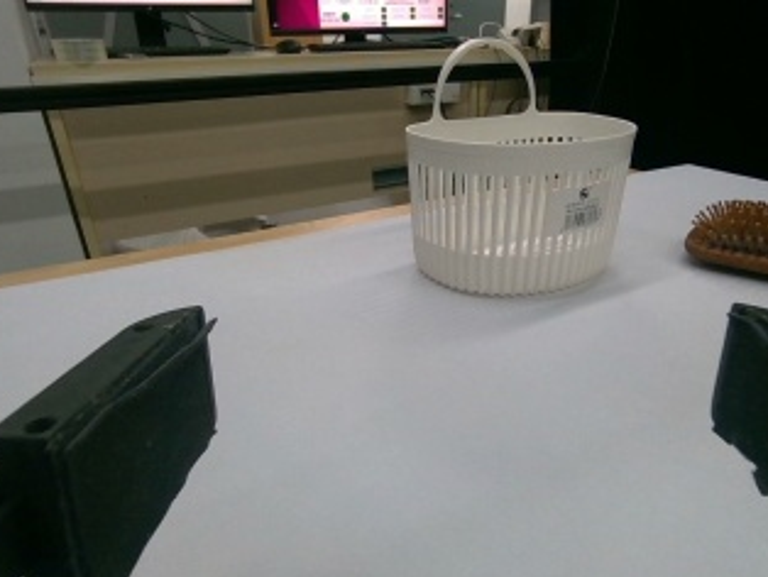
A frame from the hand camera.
Toward which side of the image, left or right, must the basket at (519, 201) move to be horizontally centred? Left.
Suppose the fingers open to 9 cm. Is the basket at (519, 201) too wide to slip between them? Yes.
